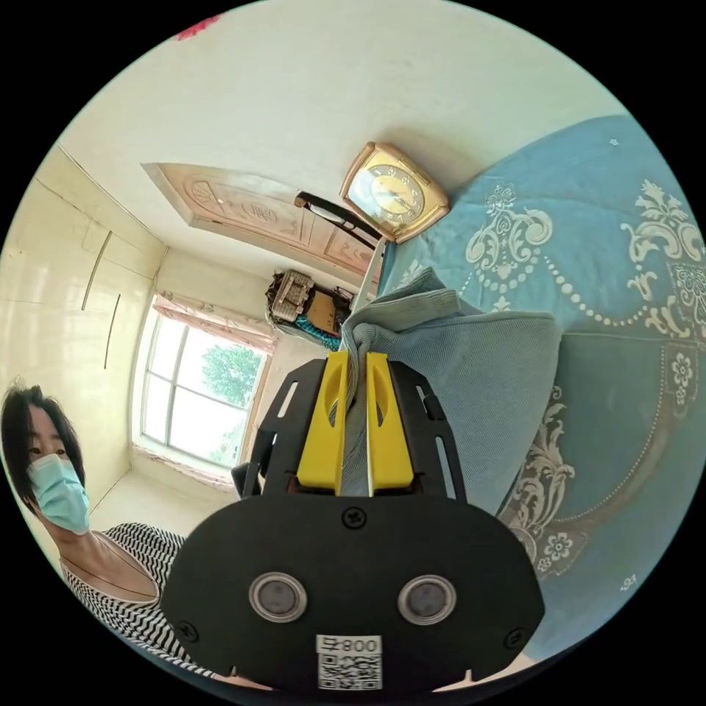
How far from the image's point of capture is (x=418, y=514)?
0.043 metres

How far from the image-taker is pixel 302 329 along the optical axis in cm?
265.0

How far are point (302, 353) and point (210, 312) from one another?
1.619m

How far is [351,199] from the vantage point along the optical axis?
2.863 ft

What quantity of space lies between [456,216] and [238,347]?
345.1cm

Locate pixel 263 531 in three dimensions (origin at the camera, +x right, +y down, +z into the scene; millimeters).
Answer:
(-23, 45, 38)

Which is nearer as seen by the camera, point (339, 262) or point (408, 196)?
point (408, 196)

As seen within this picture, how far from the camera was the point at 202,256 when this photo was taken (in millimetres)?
2613

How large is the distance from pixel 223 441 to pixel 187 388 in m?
1.176

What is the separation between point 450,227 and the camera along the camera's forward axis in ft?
2.063

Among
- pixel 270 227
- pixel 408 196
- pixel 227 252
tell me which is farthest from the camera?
pixel 227 252

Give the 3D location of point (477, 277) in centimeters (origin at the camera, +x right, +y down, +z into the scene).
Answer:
(33.0, -20.5, 47.3)

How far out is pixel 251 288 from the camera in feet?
9.630

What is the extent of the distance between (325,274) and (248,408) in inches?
102.18

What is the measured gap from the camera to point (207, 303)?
2.765 meters

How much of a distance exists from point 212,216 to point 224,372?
2443 mm

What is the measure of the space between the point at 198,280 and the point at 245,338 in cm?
129.6

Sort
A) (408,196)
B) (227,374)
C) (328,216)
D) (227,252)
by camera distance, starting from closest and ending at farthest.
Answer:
1. (408,196)
2. (328,216)
3. (227,252)
4. (227,374)

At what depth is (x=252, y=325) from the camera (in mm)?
2948

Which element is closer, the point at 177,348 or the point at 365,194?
the point at 365,194

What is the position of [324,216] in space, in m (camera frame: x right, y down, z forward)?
(-0.184, -0.865, 1.152)

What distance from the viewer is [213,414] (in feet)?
10.296

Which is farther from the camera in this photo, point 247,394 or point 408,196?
point 247,394
